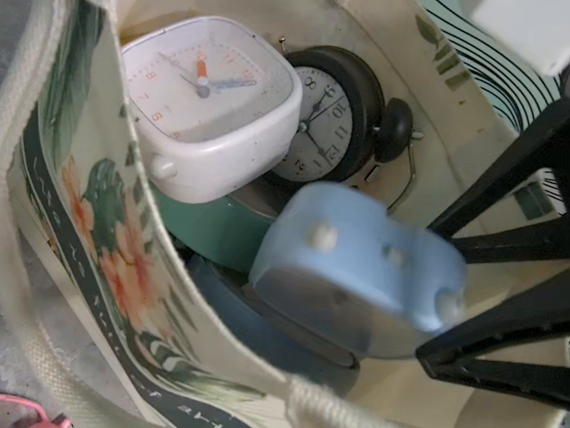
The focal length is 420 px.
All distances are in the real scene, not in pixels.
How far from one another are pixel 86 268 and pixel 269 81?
0.14 metres

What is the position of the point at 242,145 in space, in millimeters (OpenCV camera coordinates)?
(-24, -32, 220)

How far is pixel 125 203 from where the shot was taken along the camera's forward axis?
4.95 inches

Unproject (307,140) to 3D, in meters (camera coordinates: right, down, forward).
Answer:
(0.012, -0.044, 0.285)

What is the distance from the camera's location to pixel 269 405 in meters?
0.12

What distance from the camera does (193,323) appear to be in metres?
0.12

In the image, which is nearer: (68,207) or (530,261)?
(68,207)

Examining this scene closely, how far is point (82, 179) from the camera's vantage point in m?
0.14

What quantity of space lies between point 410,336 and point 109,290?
0.427ft

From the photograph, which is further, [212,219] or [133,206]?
[212,219]

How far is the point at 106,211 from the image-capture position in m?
0.14

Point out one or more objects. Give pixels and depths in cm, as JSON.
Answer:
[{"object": "white square clock", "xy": [209, 108], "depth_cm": 22.3}, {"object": "light blue alarm clock", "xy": [360, 268], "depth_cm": 18.9}, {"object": "black twin-bell clock", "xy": [333, 120], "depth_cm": 27.8}]

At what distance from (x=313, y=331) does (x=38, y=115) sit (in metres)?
0.16

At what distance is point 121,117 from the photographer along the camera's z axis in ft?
0.39

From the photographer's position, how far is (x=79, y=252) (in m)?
0.17

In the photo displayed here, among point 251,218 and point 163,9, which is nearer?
point 251,218

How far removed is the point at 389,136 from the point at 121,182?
0.19 metres

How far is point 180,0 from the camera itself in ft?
0.88
